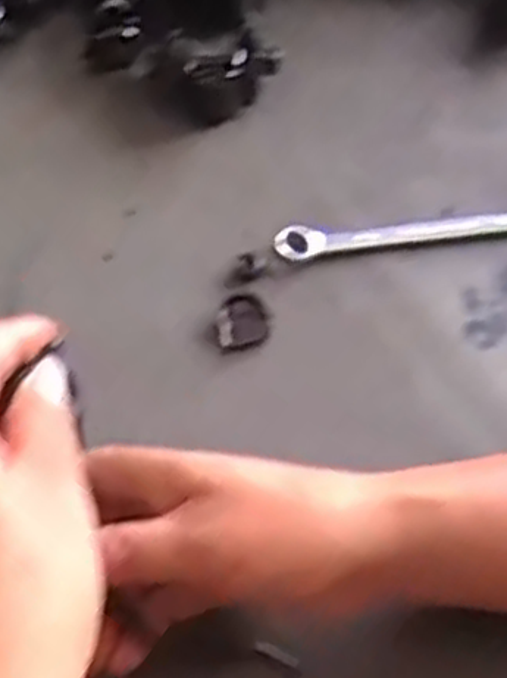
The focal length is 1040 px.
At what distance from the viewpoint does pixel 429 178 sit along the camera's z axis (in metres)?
0.561

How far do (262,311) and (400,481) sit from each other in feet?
0.454

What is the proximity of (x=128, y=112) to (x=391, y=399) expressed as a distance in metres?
0.221

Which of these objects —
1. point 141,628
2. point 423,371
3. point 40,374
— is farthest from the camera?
point 423,371

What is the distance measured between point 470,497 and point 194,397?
16.1 cm

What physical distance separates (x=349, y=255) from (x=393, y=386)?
7.2cm

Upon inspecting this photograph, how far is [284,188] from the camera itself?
1.861 feet

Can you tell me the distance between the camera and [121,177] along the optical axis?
1.840 ft

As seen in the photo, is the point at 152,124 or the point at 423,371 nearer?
the point at 423,371

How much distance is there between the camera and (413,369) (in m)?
0.509

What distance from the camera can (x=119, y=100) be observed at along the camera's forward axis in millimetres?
587

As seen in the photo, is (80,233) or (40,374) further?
(80,233)

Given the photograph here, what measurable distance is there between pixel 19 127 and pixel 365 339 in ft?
0.718

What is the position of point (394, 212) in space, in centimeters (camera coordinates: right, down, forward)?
(7.4, -6.5, 55.5)

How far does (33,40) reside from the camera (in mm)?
595

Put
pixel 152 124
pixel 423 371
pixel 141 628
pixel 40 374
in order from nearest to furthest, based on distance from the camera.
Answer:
1. pixel 40 374
2. pixel 141 628
3. pixel 423 371
4. pixel 152 124

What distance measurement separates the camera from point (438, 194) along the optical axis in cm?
55.5

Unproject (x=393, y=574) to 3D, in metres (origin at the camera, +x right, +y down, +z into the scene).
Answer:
(0.055, 0.092, 0.398)

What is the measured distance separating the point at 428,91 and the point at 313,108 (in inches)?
2.56

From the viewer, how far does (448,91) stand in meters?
0.592

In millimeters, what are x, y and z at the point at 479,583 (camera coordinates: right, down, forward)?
(90, 98, 407)

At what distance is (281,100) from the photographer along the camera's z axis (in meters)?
0.581
